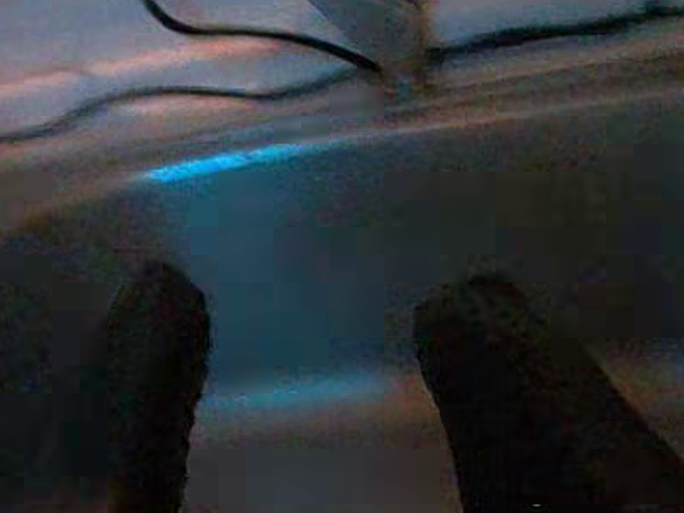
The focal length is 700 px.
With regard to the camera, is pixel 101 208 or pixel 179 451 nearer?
pixel 179 451

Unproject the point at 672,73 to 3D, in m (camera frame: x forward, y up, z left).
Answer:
(0.349, 0.089, -0.159)

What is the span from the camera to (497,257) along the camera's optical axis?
0.37 meters

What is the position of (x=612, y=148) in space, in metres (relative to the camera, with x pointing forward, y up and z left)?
(0.343, 0.052, -0.128)

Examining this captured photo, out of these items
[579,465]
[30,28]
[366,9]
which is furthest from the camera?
[30,28]

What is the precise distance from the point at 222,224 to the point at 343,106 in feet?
0.30

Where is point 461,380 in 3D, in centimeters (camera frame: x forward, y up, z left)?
(9.0, -1.6, -1.5)

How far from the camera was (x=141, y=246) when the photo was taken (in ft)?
1.17

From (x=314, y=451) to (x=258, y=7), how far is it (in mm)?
257

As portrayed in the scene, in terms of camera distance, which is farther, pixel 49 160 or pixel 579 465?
pixel 49 160

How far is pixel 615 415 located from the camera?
0.236 feet

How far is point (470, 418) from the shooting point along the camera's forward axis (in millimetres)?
87

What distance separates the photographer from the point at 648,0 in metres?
0.40

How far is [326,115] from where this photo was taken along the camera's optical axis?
0.37m

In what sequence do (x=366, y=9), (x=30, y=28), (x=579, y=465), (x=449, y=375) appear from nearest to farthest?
(x=579, y=465), (x=449, y=375), (x=366, y=9), (x=30, y=28)

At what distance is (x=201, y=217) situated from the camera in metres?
0.36

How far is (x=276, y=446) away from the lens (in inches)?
15.37

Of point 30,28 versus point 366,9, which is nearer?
point 366,9

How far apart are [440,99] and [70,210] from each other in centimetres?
19.9

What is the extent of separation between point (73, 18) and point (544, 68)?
276 mm

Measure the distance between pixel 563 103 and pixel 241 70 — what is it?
0.600ft

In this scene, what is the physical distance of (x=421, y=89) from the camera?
1.231 ft
